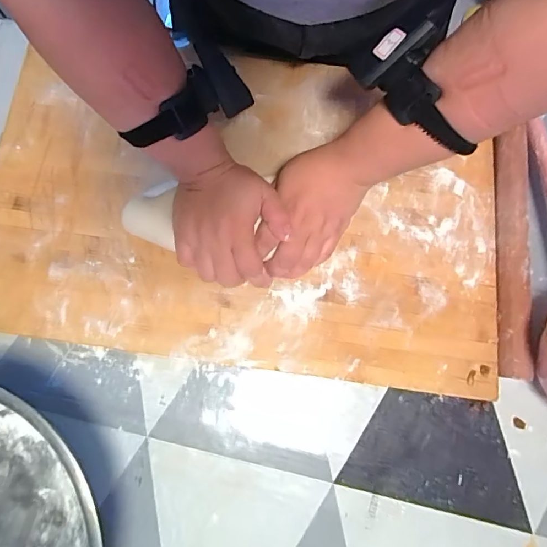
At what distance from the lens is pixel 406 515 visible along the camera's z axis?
17.57 inches

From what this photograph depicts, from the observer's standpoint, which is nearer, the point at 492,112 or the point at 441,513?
the point at 492,112

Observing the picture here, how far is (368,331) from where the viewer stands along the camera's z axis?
1.449 feet

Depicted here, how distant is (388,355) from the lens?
439mm

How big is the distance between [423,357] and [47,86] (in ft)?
1.68

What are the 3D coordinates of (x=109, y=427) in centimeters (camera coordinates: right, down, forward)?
(-16.8, 15.3, 43.7)

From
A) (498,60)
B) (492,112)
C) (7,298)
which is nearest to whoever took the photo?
(498,60)

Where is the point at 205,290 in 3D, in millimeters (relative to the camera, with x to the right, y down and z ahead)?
(-73, 15, 439)

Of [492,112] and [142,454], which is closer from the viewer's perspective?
[492,112]

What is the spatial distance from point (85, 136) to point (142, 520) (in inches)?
16.01

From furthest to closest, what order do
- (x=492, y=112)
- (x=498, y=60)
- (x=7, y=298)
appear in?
(x=7, y=298)
(x=492, y=112)
(x=498, y=60)

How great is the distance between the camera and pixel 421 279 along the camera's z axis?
17.79 inches

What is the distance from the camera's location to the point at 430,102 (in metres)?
0.30

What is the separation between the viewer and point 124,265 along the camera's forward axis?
0.44 metres

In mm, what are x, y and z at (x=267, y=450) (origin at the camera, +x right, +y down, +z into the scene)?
(-8, 172, 446)

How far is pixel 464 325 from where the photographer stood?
0.45m

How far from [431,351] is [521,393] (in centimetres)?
10.0

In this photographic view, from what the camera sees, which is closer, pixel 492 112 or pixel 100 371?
pixel 492 112

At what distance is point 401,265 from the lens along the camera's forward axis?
1.488 ft

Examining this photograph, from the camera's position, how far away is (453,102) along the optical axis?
296mm

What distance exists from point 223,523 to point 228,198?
12.32 inches

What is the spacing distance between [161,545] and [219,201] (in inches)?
13.20

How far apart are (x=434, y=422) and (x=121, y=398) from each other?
0.32 meters
